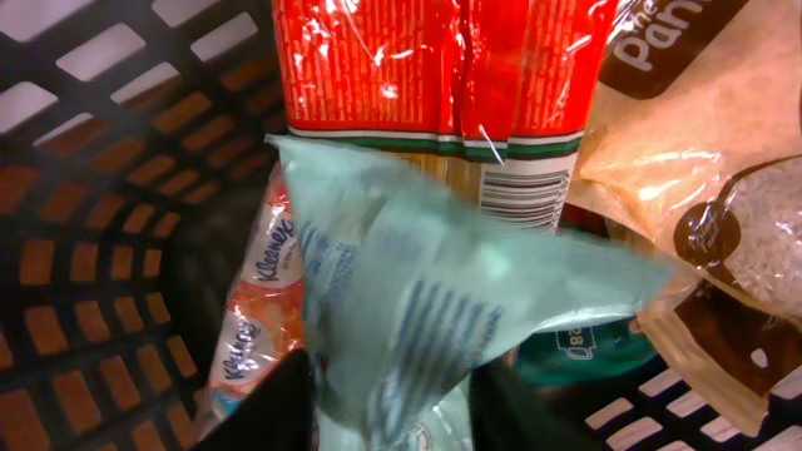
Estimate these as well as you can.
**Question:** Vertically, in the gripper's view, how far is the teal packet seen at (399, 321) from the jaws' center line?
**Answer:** 1.9 centimeters up relative to the gripper axis.

